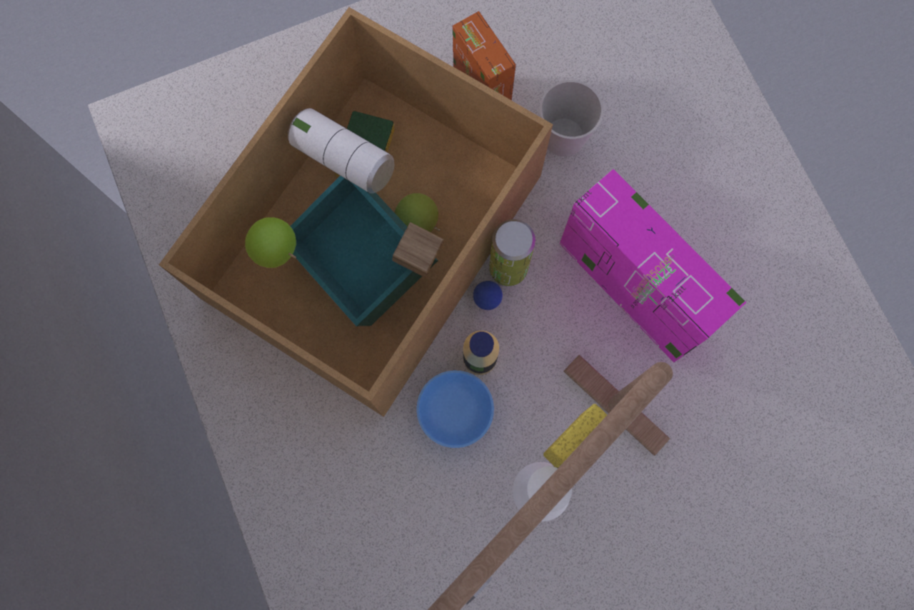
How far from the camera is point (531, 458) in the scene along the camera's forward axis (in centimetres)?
114.7

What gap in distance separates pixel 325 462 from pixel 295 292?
0.764ft

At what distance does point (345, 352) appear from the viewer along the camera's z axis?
3.863 ft

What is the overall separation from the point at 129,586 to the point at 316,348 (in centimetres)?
37.4

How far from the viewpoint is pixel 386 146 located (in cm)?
122.4

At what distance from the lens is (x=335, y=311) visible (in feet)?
3.906

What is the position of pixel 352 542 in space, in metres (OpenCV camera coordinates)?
(-0.134, 0.304, 1.124)

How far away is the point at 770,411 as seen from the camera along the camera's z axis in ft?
3.803

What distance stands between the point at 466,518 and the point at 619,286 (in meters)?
0.358

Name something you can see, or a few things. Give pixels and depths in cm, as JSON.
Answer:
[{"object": "bin", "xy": [353, 251], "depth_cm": 117.4}, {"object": "bottle", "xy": [480, 352], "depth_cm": 107.0}]

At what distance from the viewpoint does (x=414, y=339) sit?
103.1 cm

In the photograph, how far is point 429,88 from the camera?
1170 mm

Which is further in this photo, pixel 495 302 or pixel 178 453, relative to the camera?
pixel 178 453

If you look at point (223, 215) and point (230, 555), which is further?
point (230, 555)

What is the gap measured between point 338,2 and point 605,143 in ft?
4.237

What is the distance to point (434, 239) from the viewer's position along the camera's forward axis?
1048 mm

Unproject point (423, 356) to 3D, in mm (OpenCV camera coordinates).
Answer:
(-45, 69, 1178)

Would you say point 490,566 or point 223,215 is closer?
point 490,566
